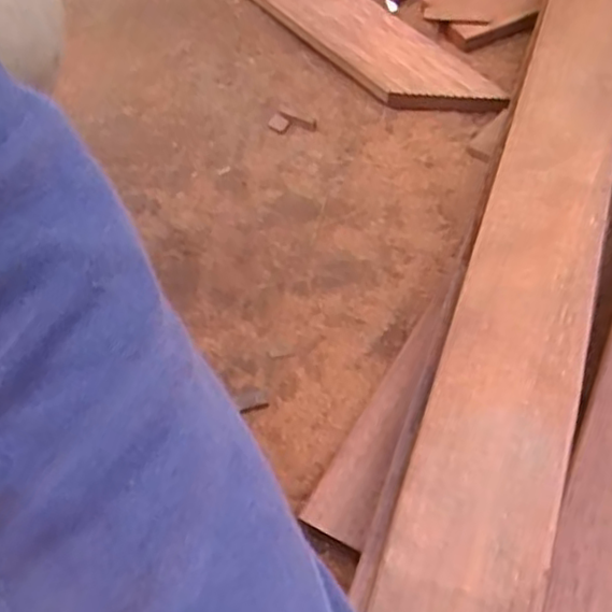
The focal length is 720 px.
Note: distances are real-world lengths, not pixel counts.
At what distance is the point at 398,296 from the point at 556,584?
0.904 ft

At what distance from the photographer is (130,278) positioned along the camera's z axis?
0.192 meters

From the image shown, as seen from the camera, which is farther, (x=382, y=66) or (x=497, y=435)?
(x=382, y=66)

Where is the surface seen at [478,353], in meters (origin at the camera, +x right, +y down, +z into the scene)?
(0.111, 0.031, 0.461)

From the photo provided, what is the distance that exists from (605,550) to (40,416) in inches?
13.58

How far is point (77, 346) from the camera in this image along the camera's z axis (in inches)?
7.22

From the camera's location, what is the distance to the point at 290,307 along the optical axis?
2.016 feet

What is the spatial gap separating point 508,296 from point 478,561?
18.5 centimetres

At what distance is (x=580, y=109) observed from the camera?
600 mm

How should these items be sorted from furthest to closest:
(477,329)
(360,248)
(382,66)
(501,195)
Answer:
(382,66) > (360,248) > (501,195) > (477,329)

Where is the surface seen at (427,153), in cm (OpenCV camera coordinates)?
(12.0, -15.0, 70.9)

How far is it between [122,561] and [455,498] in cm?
27.0

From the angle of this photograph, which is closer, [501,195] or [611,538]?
[611,538]

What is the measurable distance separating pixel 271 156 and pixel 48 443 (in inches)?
22.58

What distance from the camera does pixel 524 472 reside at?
0.415 m

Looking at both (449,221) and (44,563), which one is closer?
(44,563)

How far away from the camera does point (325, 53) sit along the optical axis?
77.2 cm

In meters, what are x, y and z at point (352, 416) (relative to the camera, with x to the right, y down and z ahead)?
(0.036, 0.085, 0.555)

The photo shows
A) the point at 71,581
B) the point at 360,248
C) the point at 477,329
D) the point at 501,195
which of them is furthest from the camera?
the point at 360,248

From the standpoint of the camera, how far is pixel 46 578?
7.14 inches

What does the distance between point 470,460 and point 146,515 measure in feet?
0.929

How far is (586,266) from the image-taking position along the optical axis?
0.500 meters

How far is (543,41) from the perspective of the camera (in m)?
0.660
